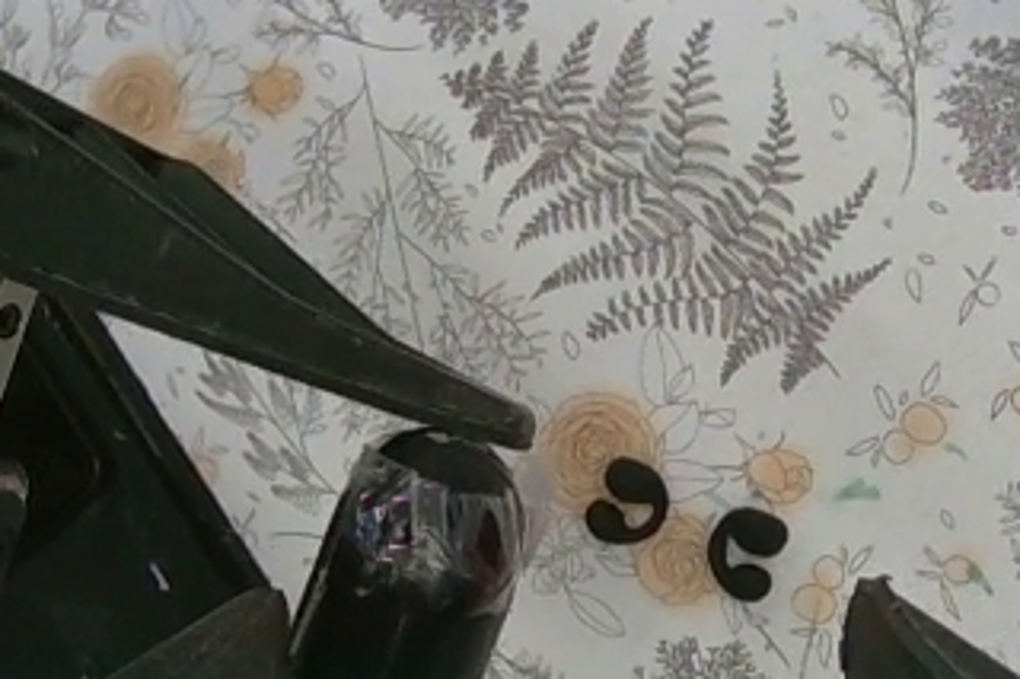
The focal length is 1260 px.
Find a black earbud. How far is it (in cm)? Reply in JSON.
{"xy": [629, 482], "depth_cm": 37.6}
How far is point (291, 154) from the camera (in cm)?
42.9
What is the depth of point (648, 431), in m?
0.385
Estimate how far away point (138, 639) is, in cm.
43.2
